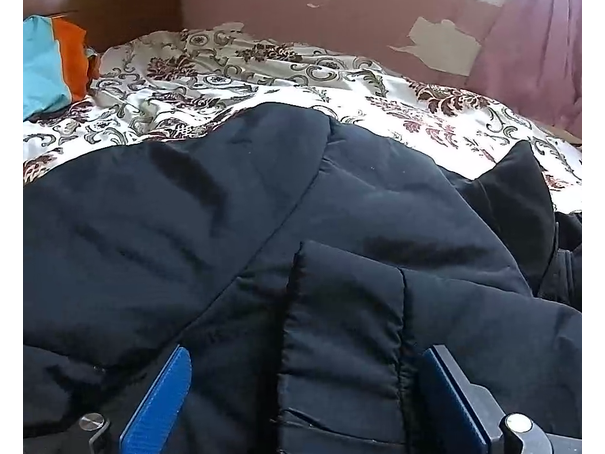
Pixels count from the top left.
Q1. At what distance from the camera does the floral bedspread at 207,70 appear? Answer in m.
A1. Maybe 0.844 m.

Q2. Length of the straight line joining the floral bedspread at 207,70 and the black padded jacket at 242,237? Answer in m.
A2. approx 0.839 m

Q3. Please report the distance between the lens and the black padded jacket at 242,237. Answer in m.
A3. The camera is 0.151 m from the black padded jacket at 242,237.

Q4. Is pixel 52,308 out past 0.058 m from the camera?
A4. Yes

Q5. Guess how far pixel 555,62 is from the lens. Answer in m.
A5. Around 0.753 m.

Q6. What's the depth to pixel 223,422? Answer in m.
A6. 0.103 m or so.

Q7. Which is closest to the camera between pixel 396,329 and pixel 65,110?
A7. Pretty sure it's pixel 396,329.

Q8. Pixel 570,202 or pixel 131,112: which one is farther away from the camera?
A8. That would be pixel 131,112.

